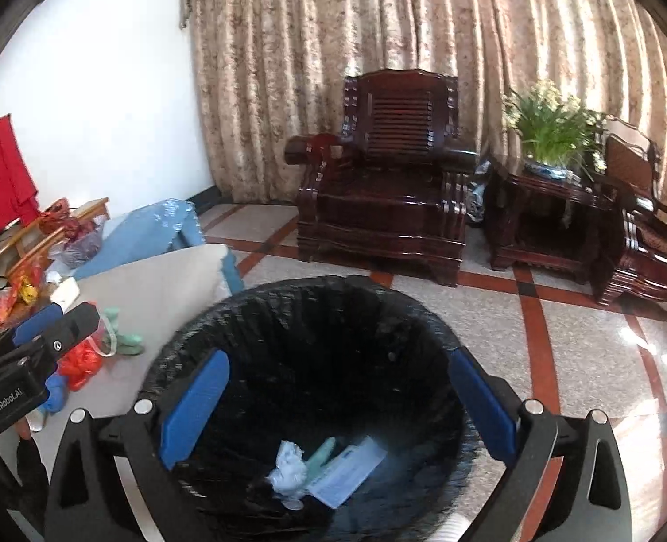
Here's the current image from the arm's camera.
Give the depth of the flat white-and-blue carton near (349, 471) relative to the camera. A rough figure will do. Maybe 33 cm.
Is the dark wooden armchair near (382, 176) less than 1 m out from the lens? no
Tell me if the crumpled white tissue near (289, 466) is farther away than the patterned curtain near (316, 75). no
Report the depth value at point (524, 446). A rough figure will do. Looks like 4 cm.
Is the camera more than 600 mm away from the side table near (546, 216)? yes
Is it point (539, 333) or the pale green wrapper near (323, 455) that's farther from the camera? Probably point (539, 333).
